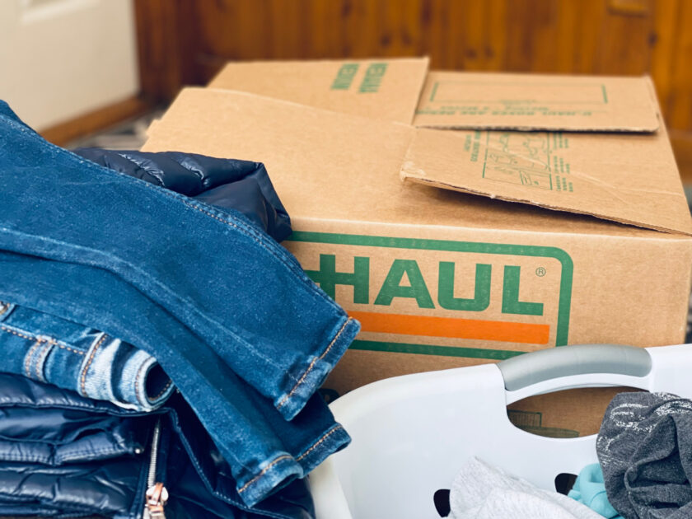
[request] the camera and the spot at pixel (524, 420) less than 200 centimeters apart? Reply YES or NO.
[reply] YES
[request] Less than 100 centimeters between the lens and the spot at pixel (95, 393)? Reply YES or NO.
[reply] YES
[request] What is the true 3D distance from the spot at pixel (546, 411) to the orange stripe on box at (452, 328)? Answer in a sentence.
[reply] The straight-line distance between the spot at pixel (546, 411) and the orange stripe on box at (452, 328) is 10.1 centimeters.
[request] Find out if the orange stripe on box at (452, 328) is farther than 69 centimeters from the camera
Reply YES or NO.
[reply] YES
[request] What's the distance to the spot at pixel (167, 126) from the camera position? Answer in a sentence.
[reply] In this image, the depth of the spot at pixel (167, 126) is roughly 101.9 centimeters.
